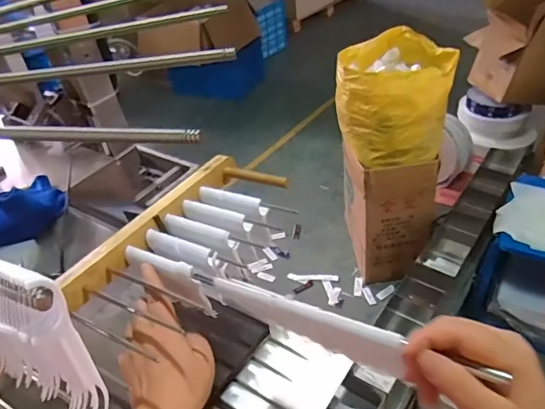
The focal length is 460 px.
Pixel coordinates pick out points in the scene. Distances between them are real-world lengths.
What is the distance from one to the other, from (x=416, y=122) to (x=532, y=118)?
1.110 meters

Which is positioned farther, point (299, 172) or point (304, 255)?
point (299, 172)

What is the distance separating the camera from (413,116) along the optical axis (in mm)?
1383

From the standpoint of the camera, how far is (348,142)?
1591 mm

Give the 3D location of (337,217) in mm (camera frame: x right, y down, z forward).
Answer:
(325, 66, 2276)

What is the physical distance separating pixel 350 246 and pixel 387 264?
0.984 ft

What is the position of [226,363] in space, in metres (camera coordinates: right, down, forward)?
(-0.049, 0.169, 0.478)

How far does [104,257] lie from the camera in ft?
1.494

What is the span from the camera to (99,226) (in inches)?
27.70

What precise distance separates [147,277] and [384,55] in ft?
4.709

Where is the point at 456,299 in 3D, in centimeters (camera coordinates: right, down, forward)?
(59.4, 30.6, 143.2)

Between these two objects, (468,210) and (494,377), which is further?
(468,210)

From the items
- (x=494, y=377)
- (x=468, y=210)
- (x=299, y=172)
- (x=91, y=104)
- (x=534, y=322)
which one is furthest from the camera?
(x=299, y=172)

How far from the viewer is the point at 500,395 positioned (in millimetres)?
263

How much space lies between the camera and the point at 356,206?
1670 millimetres

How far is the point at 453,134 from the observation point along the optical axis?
6.740ft

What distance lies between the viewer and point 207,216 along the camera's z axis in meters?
0.498

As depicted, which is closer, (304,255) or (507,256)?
(507,256)

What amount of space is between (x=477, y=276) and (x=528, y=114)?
1053 mm

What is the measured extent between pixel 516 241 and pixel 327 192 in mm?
1068

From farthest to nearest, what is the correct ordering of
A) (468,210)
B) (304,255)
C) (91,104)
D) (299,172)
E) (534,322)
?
1. (299,172)
2. (304,255)
3. (468,210)
4. (534,322)
5. (91,104)

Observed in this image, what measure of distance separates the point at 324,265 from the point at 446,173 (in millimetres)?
777

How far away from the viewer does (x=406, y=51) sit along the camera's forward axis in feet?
5.320
